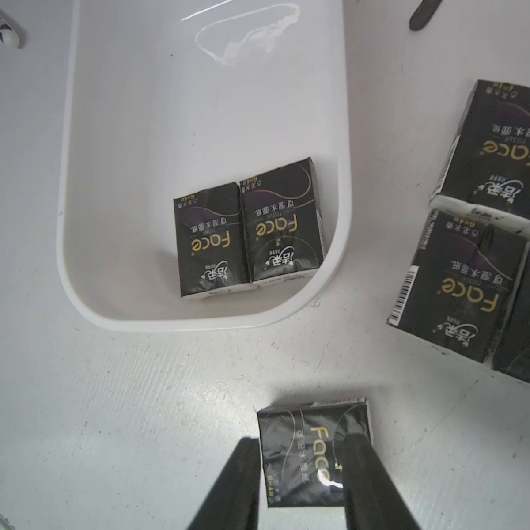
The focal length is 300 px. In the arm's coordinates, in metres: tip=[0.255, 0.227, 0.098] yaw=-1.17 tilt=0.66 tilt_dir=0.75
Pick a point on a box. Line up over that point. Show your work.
Box: at (512, 127)
Spot straight below the gripper: (319, 387)
Gap right in the image ≈ 0.100 m
Gap up in the image ≈ 0.126 m
Image right, in the arm's axes = (cos(yaw), sin(yaw)) = (cos(-1.17), sin(-1.17)) = (0.390, -0.921)
Image up, in the arm's axes = (-sin(yaw), cos(yaw)) = (0.921, 0.390)
Move = gap right × image right + gap up × image up = 0.100 × (0.390, -0.921) + 0.126 × (0.921, 0.390) = (0.155, -0.043) m
New position = tip + move = (0.255, 0.227) + (0.155, -0.043) = (0.410, 0.184) m
Length of the move = √(0.155² + (-0.043)²) = 0.161 m
Lined up before moving (within 0.02 m)? 0.161 ≥ 0.02, so no
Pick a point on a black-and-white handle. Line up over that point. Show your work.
Black-and-white handle: at (5, 32)
Spot straight below the gripper: (319, 387)
Gap right in the image ≈ -0.298 m
Gap up in the image ≈ 0.294 m
Image right, in the arm's axes = (cos(yaw), sin(yaw)) = (cos(-1.17), sin(-1.17)) = (0.390, -0.921)
Image up, in the arm's axes = (-sin(yaw), cos(yaw)) = (0.921, 0.390)
Move = gap right × image right + gap up × image up = -0.298 × (0.390, -0.921) + 0.294 × (0.921, 0.390) = (0.155, 0.389) m
New position = tip + move = (0.255, 0.227) + (0.155, 0.389) = (0.410, 0.616) m
Length of the move = √(0.155² + 0.389²) = 0.419 m
Lined up before moving (within 0.02 m)? 0.419 ≥ 0.02, so no
